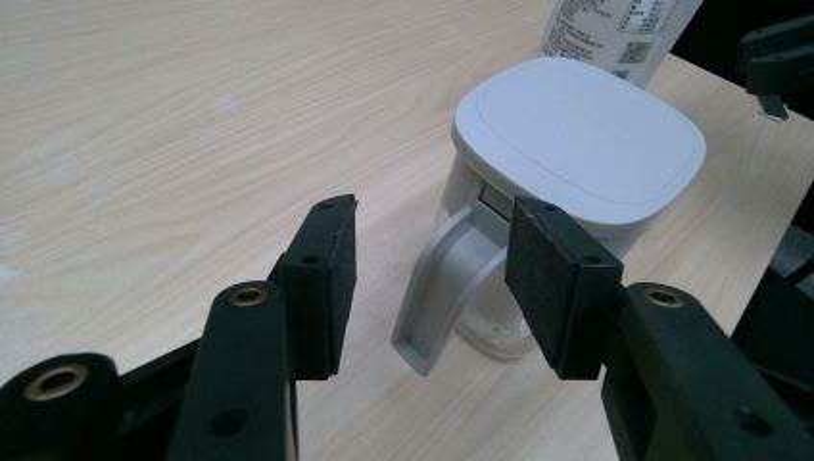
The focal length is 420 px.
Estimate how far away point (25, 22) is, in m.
0.342
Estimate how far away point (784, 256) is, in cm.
103.2
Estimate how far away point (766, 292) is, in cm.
30.5
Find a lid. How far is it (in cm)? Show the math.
Pixel: (573, 139)
Edge pixels: (464, 100), (689, 179)
Span in pixels = sqrt((689 - 464)**2 + (179 - 100)**2) = 238 px
True span ~ 7.7 cm
Distance from the camera = focal length * true span / span in pixels = 420 * 7.7 / 238 = 13.6 cm
